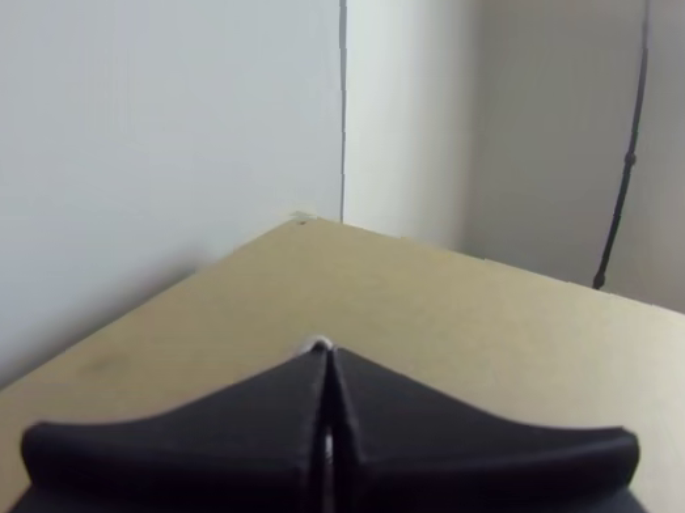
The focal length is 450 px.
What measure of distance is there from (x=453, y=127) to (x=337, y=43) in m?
0.683

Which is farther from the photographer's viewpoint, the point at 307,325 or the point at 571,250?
the point at 571,250

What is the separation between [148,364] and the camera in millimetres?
303

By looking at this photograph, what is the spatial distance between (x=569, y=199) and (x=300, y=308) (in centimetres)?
121.7

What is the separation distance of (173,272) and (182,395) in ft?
0.994

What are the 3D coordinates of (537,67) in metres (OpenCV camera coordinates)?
(0.596, -0.567, 1.194)

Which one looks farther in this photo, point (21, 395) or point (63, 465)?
point (21, 395)

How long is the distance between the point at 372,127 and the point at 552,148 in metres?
0.702

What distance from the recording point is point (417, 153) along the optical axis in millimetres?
1121

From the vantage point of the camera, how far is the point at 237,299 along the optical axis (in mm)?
383

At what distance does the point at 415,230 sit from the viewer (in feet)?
4.173

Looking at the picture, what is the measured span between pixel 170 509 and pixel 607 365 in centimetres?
35.0

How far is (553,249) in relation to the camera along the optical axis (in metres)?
1.410

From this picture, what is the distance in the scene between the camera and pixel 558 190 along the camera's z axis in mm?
1317

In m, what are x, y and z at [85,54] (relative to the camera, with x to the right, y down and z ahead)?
(-0.248, -0.195, 0.355)

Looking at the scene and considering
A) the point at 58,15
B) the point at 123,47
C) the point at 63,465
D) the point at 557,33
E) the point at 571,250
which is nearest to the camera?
the point at 63,465

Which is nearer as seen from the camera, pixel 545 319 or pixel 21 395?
pixel 21 395

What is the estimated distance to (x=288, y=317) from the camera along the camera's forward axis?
0.361 meters

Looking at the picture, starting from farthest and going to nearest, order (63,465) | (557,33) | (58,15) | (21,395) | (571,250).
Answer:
(571,250), (557,33), (58,15), (21,395), (63,465)

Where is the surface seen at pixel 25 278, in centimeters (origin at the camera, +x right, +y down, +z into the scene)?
(-31.1, 2.4, 36.5)

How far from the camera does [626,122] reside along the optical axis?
108.9cm

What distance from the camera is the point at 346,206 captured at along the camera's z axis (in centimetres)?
89.4

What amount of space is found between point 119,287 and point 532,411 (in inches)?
17.41
